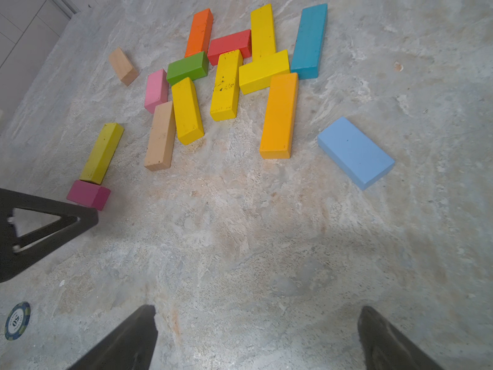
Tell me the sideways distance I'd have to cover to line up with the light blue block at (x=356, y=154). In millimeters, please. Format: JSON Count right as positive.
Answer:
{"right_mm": 85}
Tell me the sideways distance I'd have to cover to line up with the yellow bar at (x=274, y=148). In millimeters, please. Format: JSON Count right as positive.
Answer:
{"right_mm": 18}
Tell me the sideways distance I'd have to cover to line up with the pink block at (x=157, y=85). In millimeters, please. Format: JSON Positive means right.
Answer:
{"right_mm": -148}
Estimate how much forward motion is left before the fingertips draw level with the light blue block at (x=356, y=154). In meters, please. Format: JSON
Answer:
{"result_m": 0.109}
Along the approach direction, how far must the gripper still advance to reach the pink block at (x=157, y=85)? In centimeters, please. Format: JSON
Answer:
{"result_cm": 28.2}
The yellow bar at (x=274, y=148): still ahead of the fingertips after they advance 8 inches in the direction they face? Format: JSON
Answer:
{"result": false}
